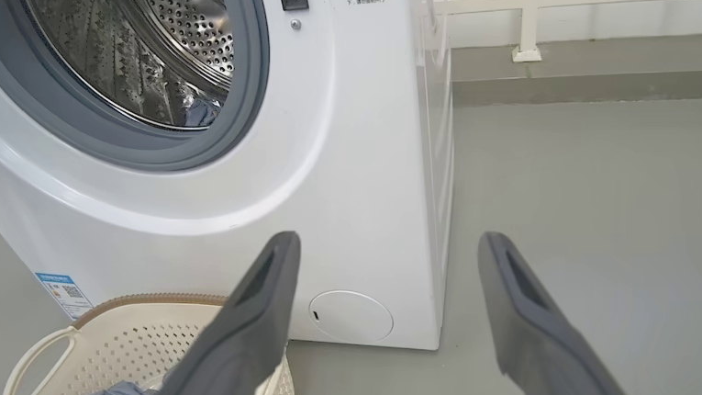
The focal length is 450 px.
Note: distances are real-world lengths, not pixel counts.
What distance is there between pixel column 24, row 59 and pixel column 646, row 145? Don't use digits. Ninety-nine centimetres
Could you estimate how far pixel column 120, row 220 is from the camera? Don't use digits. Fifty-four centimetres
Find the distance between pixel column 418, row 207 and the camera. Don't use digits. Forty-two centimetres
